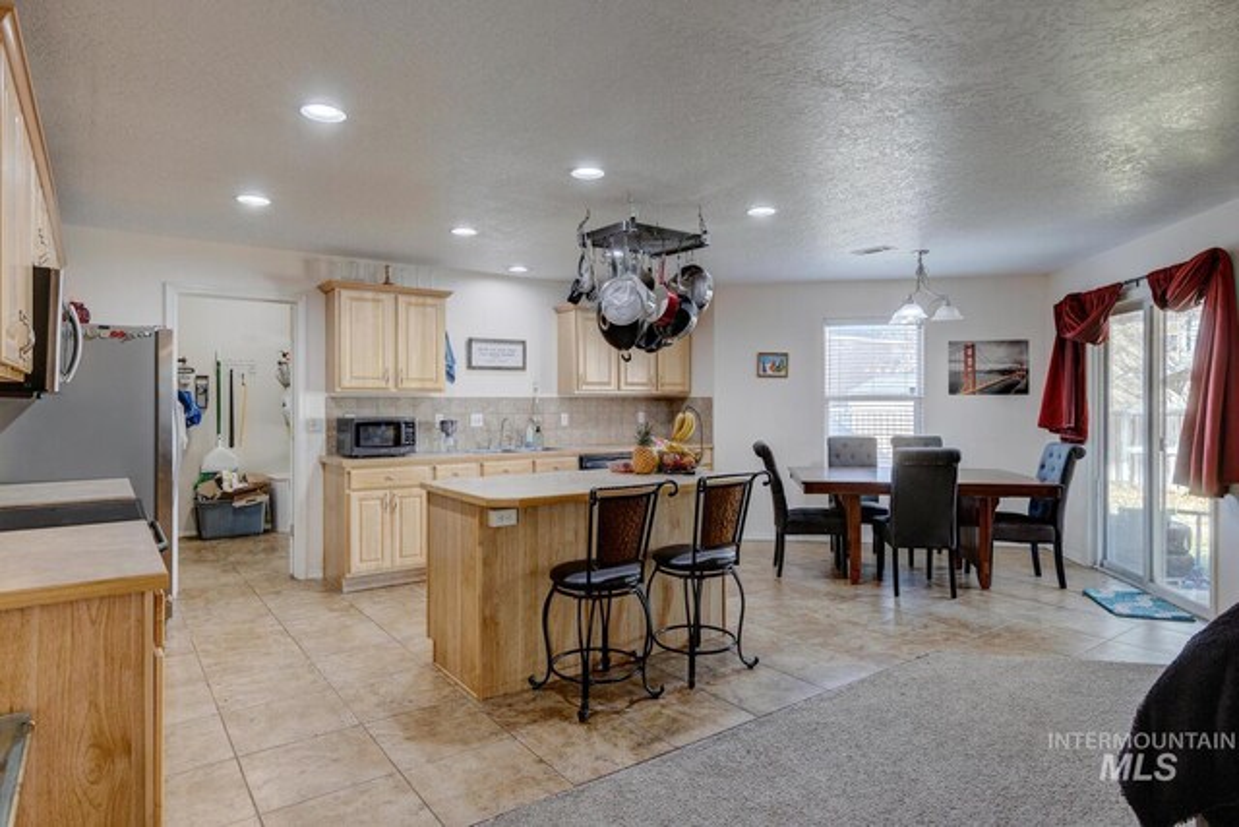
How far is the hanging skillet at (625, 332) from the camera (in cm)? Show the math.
Edges: (597, 321), (643, 331)
Real span ~ 25.1 cm
Span in the image = sqrt((643 - 597)**2 + (331 - 321)**2) = 47 px
Focal length ~ 720 px
Distance = focal length * real span / span in the image = 720 * 25.1 / 47 = 384.5 cm
